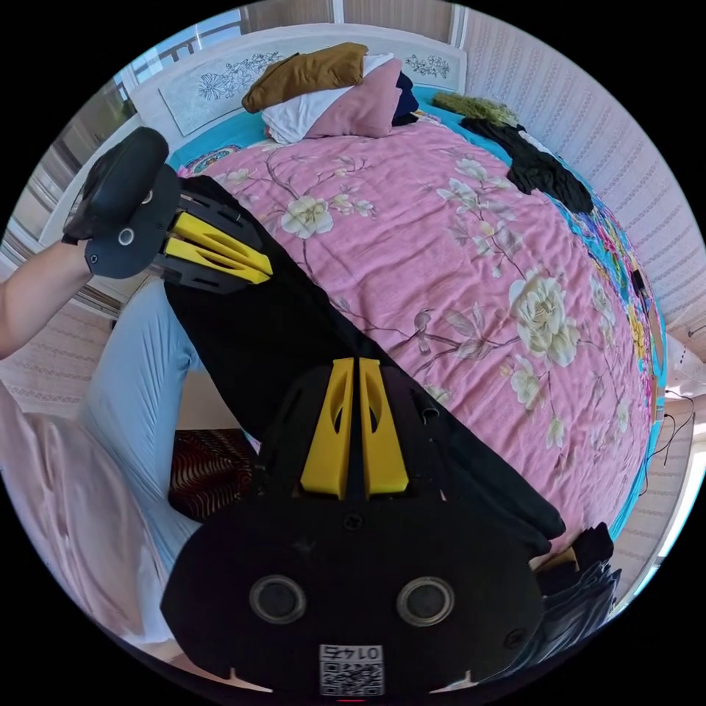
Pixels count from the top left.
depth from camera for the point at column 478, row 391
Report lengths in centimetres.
28.9 centimetres
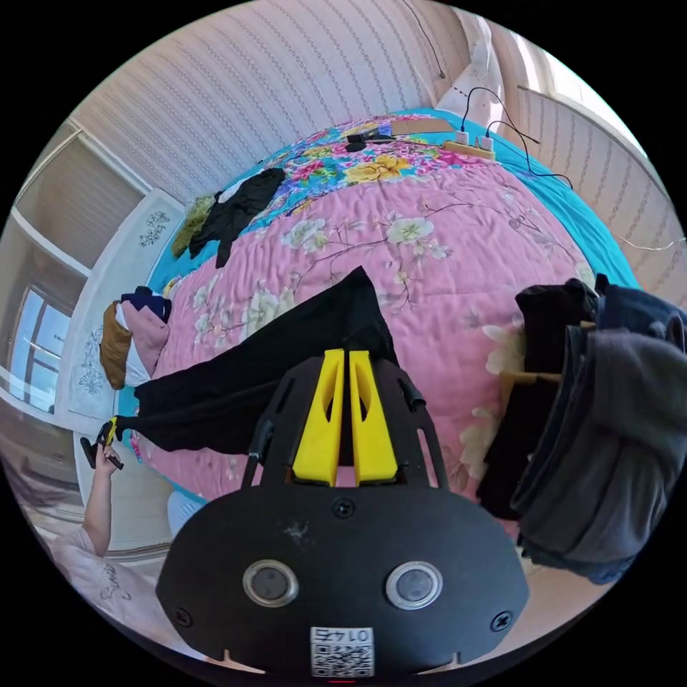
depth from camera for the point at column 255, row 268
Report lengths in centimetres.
59.6 centimetres
